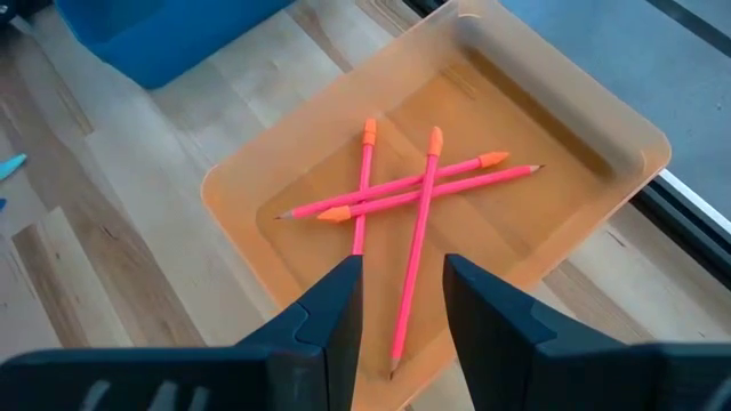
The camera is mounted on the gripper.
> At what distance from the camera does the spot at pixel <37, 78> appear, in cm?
Approximately 36.2 centimeters
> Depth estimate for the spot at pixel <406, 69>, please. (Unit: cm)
Approximately 30.0 centimeters
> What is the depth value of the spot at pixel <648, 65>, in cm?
Approximately 133.7 centimeters
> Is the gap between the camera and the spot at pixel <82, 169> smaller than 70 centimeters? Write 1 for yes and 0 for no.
1
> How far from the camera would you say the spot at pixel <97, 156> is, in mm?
Approximately 330 millimeters
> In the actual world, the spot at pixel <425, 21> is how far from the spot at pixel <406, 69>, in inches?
Approximately 1.5 inches
